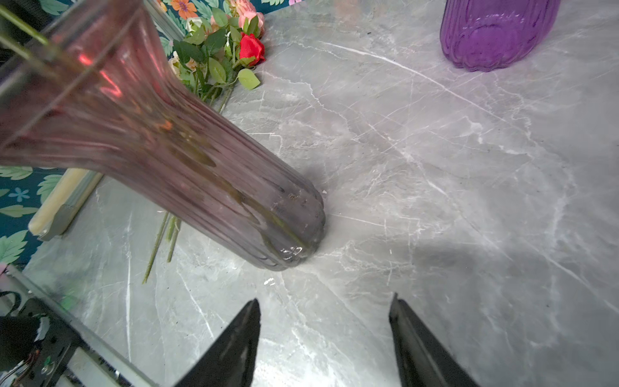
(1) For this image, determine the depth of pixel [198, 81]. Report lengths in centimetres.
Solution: Looks like 45.1 cm.
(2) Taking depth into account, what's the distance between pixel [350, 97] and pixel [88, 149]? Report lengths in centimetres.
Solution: 28.9 cm
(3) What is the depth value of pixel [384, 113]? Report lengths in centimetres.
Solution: Estimated at 28.0 cm.
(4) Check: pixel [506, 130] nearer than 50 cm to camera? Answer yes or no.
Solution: yes
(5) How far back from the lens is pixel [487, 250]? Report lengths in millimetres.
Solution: Close to 180 mm.
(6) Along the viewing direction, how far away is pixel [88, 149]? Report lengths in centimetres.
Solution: Looks like 8.4 cm.
